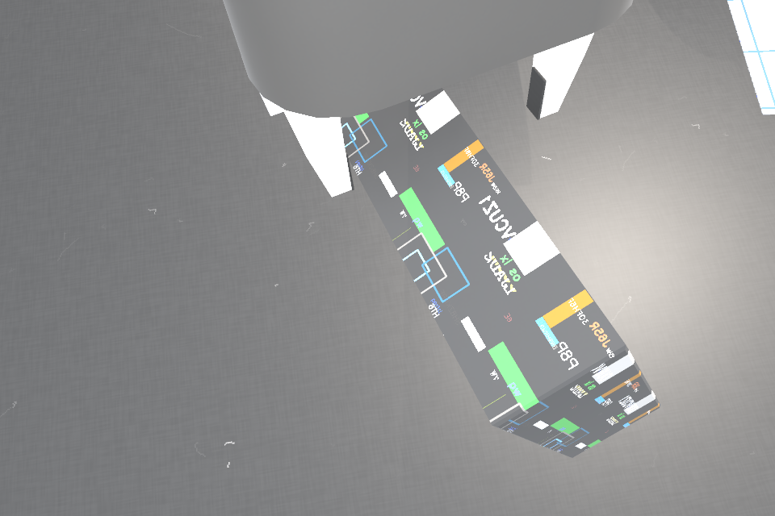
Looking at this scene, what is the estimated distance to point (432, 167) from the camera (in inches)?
7.31

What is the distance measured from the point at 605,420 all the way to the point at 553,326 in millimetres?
62

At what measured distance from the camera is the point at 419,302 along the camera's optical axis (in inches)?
15.68

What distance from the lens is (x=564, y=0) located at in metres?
0.153

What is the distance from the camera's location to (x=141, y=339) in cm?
39.1

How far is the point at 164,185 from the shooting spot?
431 millimetres

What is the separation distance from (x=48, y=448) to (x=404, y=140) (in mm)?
302

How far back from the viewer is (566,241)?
413 mm

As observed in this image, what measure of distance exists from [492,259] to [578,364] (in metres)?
0.035

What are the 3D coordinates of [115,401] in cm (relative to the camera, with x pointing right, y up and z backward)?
(-16.1, -8.5, -37.6)

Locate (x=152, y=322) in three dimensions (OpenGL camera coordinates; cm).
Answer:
(-14.6, -4.0, -39.4)

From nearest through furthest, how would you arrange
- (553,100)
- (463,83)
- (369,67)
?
(369,67) → (553,100) → (463,83)

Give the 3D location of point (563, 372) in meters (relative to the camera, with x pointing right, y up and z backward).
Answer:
(0.041, -0.027, -0.148)

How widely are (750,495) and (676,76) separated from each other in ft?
0.934

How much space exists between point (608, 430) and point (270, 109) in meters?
0.150

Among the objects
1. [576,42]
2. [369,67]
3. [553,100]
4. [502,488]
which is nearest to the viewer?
[369,67]

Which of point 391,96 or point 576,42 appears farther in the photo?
point 576,42

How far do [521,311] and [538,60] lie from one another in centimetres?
9.5

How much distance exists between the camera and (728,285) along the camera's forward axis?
0.401 meters

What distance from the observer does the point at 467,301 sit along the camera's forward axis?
166mm

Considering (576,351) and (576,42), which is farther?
(576,42)

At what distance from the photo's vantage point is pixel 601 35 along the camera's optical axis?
1.561ft
